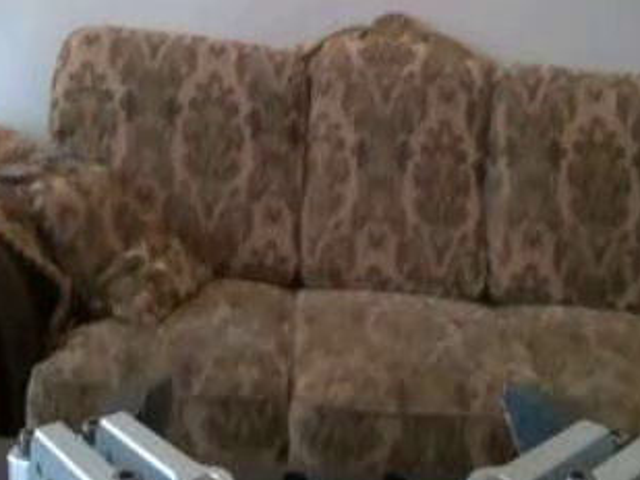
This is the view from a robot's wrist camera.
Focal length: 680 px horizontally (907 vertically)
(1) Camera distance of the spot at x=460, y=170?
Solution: 6.7 feet
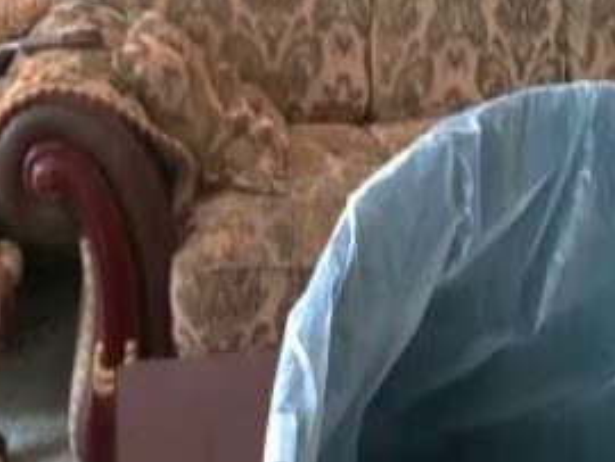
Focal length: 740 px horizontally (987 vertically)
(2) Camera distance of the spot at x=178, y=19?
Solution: 6.1 feet
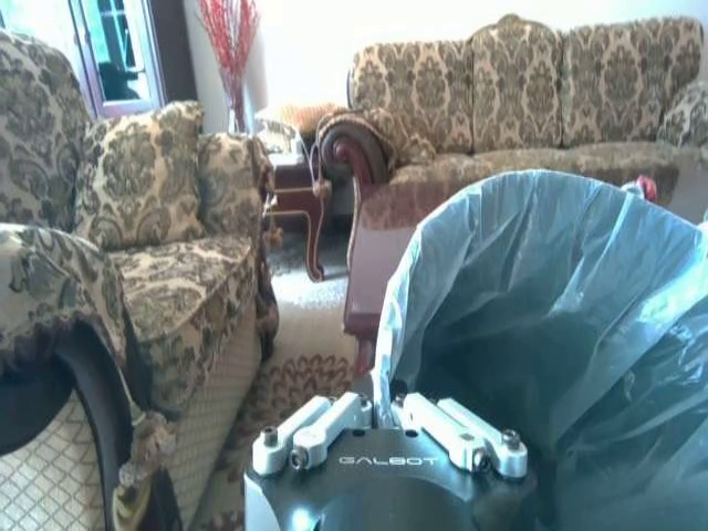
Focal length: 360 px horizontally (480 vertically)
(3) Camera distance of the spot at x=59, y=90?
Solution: 4.2 feet
